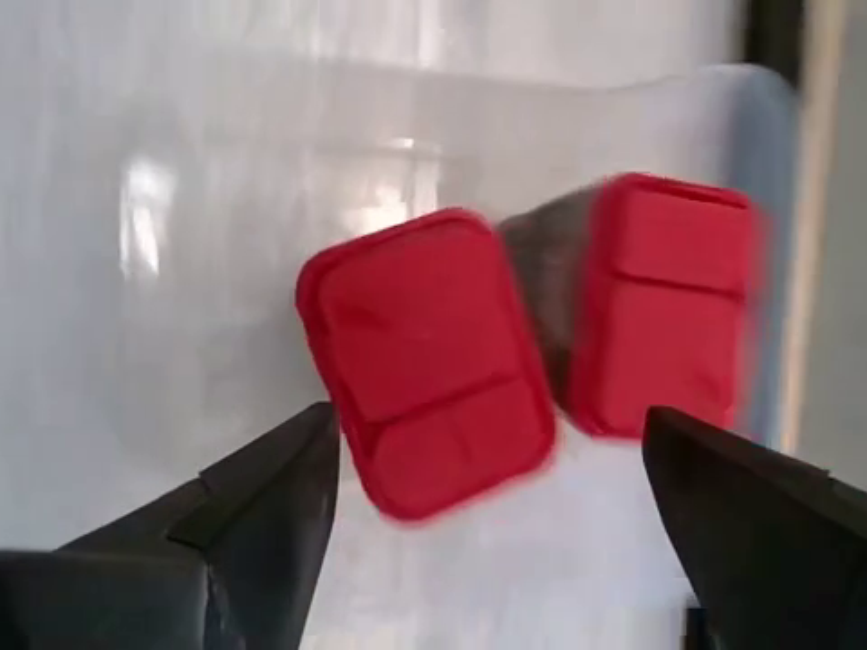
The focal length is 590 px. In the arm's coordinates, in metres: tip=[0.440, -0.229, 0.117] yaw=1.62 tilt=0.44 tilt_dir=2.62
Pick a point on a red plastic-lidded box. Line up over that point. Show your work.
Red plastic-lidded box: pixel (427, 362)
Where the gripper would land: (453, 409)
Error right in the image ≈ -0.006 m
Error up in the image ≈ 0.011 m
Image right, in the arm's axes = (cos(yaw), sin(yaw)) = (cos(1.62), sin(1.62)) = (-0.049, 0.999)
Image up, in the arm's axes = (-sin(yaw), cos(yaw)) = (-0.999, -0.049)
Move = error right × image right + error up × image up = -0.006 × (-0.049, 0.999) + 0.011 × (-0.999, -0.049) = (-0.011, -0.007) m
Goal = tip + move = (0.440, -0.229) + (-0.011, -0.007) = (0.429, -0.236) m
Length of the move = √((-0.011)² + (-0.007)²) = 0.013 m
Lined up to begin with (within 0.02 m)? 0.013 < 0.02, so yes
